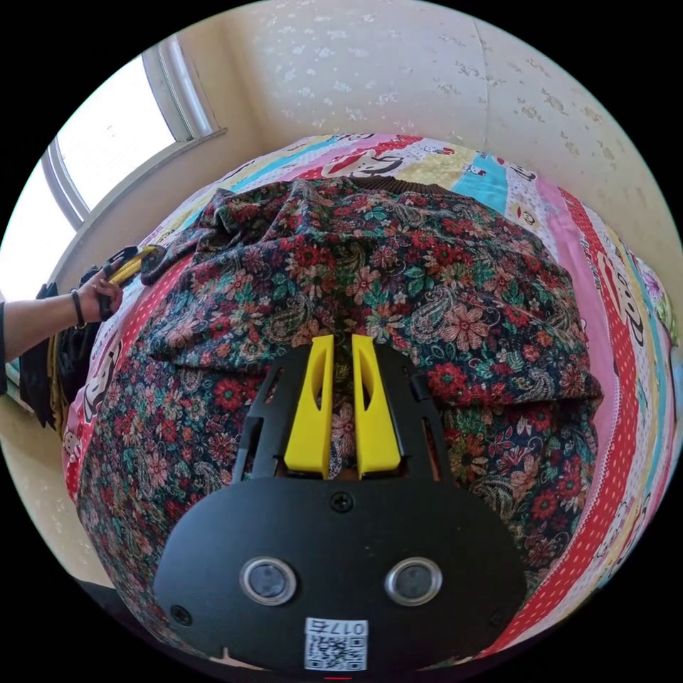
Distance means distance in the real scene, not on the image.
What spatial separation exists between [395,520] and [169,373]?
0.22 m

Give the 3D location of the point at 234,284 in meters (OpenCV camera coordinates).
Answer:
(-0.101, -0.059, 0.163)

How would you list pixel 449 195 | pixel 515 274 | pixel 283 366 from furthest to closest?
pixel 449 195, pixel 515 274, pixel 283 366

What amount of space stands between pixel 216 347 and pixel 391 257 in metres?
0.16

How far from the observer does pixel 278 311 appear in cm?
14.9

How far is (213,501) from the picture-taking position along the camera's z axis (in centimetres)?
4.0

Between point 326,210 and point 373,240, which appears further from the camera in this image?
point 326,210

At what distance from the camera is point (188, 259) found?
0.837 feet

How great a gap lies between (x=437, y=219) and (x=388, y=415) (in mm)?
226

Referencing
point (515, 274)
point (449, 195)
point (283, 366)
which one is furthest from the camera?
point (449, 195)

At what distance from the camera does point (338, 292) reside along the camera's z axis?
155 mm

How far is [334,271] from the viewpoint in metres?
0.16

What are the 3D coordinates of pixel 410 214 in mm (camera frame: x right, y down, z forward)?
(76, -152, 188)

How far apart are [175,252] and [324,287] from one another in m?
0.34

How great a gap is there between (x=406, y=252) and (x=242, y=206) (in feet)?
0.73

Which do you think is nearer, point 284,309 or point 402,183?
point 284,309

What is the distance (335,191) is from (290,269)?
205 millimetres

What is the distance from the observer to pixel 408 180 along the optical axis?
27.5 cm

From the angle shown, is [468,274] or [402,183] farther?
[402,183]

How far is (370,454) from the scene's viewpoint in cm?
6.3

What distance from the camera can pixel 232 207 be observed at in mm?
201

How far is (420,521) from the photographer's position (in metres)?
0.04

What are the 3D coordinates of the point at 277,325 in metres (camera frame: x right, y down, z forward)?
(-0.050, -0.018, 0.148)
